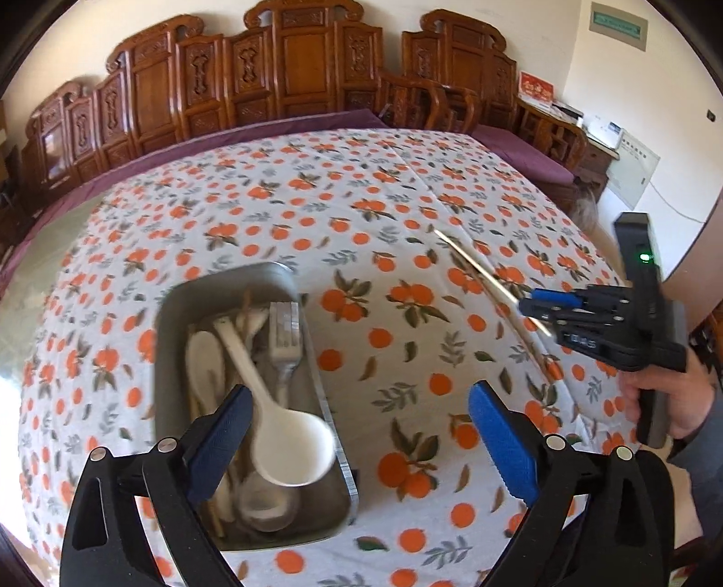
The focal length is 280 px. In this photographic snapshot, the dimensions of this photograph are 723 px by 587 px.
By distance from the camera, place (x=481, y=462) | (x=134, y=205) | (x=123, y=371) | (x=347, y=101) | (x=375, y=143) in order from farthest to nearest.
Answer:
(x=347, y=101) → (x=375, y=143) → (x=134, y=205) → (x=123, y=371) → (x=481, y=462)

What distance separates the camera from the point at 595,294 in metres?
0.206

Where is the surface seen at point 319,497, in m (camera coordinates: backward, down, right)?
(-0.161, 0.146, -0.030)

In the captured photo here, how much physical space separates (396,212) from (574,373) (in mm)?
307

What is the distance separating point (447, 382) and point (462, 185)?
0.372m

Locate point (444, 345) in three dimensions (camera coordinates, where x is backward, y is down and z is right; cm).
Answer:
(-24.9, 4.8, 7.7)

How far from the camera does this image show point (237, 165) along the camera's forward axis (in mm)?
475

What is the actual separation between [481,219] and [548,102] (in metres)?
1.658

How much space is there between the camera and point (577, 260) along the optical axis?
357 millimetres

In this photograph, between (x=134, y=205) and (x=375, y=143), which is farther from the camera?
(x=375, y=143)

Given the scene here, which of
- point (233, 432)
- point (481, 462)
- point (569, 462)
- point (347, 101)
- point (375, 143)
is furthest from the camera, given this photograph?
point (347, 101)

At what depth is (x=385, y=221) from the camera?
36.4cm

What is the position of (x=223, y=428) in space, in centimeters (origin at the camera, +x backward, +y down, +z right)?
(-8.1, 4.7, -4.9)

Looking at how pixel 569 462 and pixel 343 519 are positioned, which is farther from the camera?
pixel 343 519

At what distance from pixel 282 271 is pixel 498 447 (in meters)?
0.201

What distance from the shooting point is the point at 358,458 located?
0.182 meters

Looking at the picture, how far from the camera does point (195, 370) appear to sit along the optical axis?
0.198 m

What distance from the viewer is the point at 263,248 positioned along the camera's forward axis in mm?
319

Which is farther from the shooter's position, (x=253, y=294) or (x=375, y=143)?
(x=375, y=143)

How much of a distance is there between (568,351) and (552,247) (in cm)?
19.5

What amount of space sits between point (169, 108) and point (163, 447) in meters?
1.421

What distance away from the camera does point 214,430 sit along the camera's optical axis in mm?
76

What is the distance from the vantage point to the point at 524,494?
0.181ft
